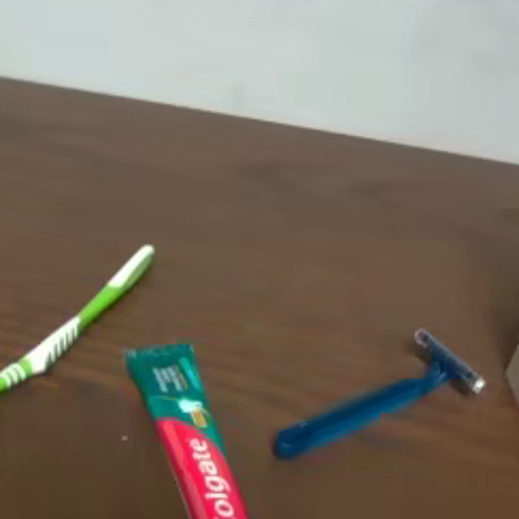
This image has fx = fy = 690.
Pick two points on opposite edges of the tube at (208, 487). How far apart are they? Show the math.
Actual span ≈ 2.0 cm
Edges: (183, 497), (233, 479)
Span in the image = √((233 − 183)² + (497 − 479)²) = 53 px
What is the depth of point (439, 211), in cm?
51.5
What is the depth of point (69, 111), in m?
0.573
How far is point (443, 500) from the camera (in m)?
0.297
